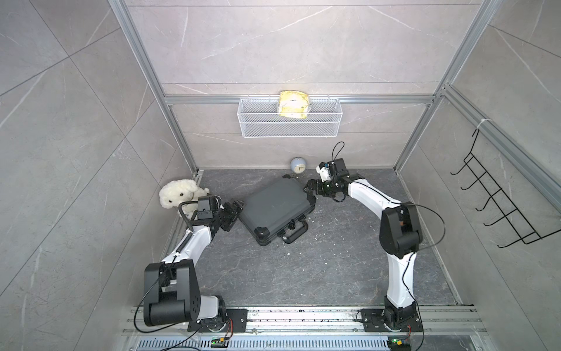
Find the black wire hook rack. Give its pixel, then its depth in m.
(474, 180), 0.754 m
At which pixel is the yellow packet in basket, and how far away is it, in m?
(293, 104), 0.877 m
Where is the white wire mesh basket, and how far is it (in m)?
(254, 119), 0.906 m
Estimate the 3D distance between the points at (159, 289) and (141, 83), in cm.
78.5
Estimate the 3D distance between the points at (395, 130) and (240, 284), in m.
1.02
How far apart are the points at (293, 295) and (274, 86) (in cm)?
84.8
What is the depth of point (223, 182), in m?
1.18
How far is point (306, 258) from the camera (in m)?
0.90
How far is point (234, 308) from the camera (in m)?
0.78
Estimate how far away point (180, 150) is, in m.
1.13
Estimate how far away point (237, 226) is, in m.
0.99
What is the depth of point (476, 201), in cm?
77.6
